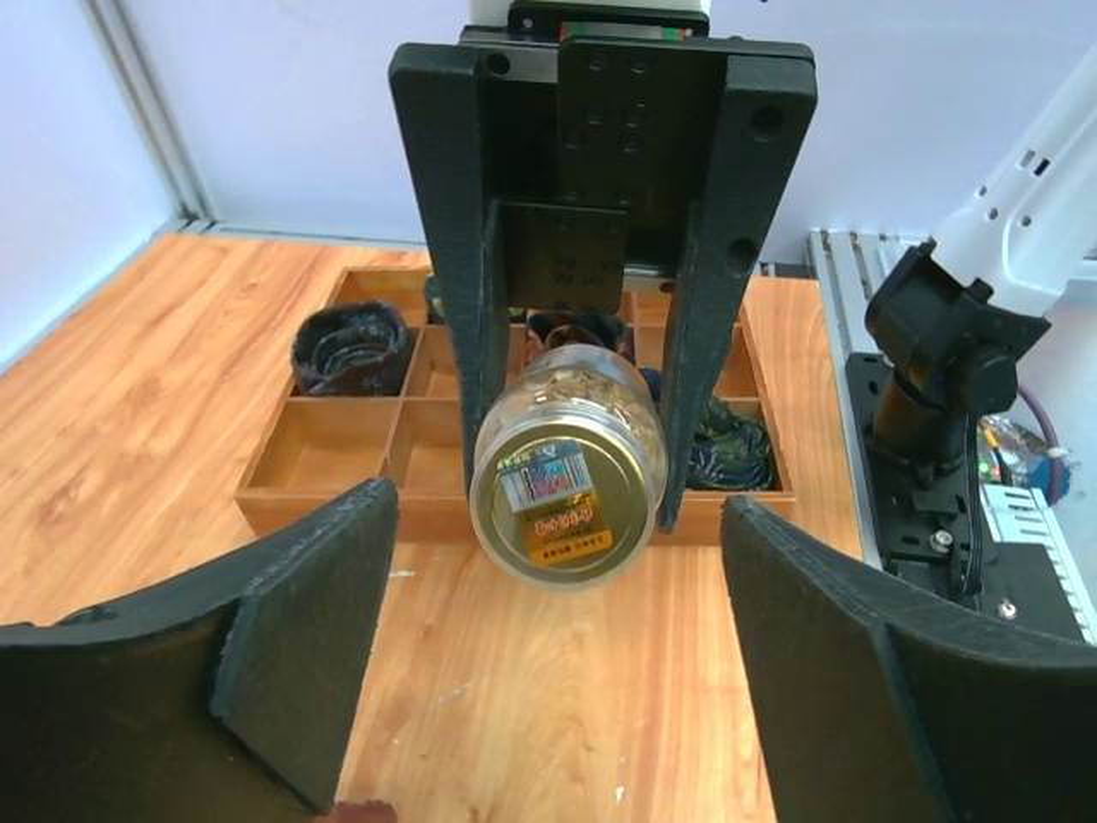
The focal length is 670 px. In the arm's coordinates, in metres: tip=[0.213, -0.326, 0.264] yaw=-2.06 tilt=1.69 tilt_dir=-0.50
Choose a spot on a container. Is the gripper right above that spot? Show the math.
Container: at (569, 480)
Where the gripper would land: (555, 500)
Gap right in the picture: about 0.004 m
Gap up in the picture: about -0.005 m (measured in the arm's xy plane; from this camera angle, the point appears above the landing spot)
Picture right, in the arm's axes = (cos(yaw), sin(yaw)) = (cos(-2.06), sin(-2.06)) = (-0.470, -0.883)
Picture up, in the arm's axes = (-sin(yaw), cos(yaw)) = (0.883, -0.470)
Move = gap right * picture right + gap up * picture up = 0.004 * (-0.470, -0.883) + (-0.005) * (0.883, -0.470) = (-0.006, -0.001) m
Goal = tip + move = (0.213, -0.326) + (-0.006, -0.001) = (0.207, -0.327) m
Length of the move = sqrt((-0.006)^2 + (-0.001)^2) = 0.006 m
Lined up (within 0.02 m)? 0.006 < 0.02, so yes
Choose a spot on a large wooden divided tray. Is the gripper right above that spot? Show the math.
Large wooden divided tray: at (321, 444)
Where the gripper would land: (555, 500)
Gap right in the picture: about -0.195 m
Gap up in the picture: about 0.249 m
Picture right, in the arm's axes = (cos(yaw), sin(yaw)) = (cos(-2.06), sin(-2.06)) = (-0.470, -0.883)
Picture up, in the arm's axes = (-sin(yaw), cos(yaw)) = (0.883, -0.470)
Move = gap right * picture right + gap up * picture up = -0.195 * (-0.470, -0.883) + 0.249 * (0.883, -0.470) = (0.312, 0.055) m
Goal = tip + move = (0.213, -0.326) + (0.312, 0.055) = (0.525, -0.271) m
Length of the move = sqrt(0.312^2 + 0.055^2) = 0.317 m
Lined up (within 0.02 m)? 0.317 >= 0.02, so no
